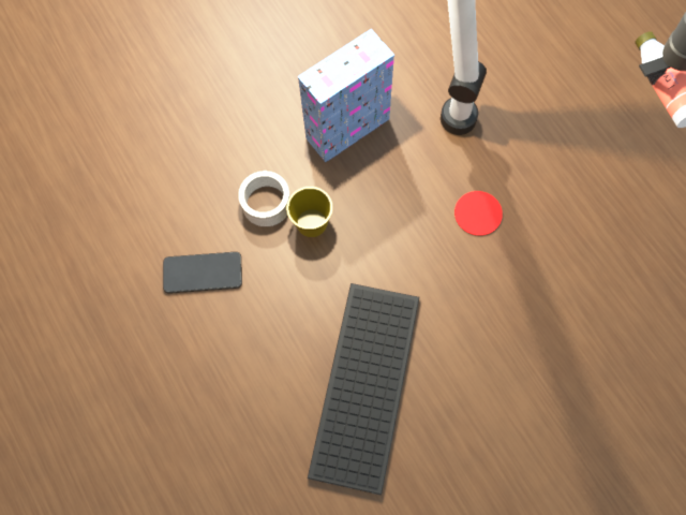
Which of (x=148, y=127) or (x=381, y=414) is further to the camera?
(x=148, y=127)

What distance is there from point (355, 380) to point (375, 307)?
0.455 ft

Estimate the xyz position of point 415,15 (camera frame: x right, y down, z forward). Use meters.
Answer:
(0.153, -0.511, 1.692)

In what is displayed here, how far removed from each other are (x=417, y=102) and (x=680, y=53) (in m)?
0.570

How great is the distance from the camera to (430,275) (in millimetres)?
1500

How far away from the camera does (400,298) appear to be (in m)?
1.469

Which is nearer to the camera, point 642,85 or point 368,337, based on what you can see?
point 368,337

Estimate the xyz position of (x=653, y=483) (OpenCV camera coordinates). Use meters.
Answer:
(0.531, 0.386, 1.370)

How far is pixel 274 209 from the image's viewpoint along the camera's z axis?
4.914 feet

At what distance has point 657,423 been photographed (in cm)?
140.3

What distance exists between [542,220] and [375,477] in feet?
1.898

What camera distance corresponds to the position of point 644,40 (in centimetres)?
126.7

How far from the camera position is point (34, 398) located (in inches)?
56.54

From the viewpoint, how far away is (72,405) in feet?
4.696

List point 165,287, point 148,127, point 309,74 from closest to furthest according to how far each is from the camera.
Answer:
point 309,74 → point 165,287 → point 148,127

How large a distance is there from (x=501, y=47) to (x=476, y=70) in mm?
277

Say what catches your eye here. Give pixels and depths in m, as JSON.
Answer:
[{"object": "box", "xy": [346, 94], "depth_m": 1.403}, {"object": "phone", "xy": [202, 271], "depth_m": 1.502}, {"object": "coaster", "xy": [478, 212], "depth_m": 1.536}]

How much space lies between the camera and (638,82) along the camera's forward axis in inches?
64.15
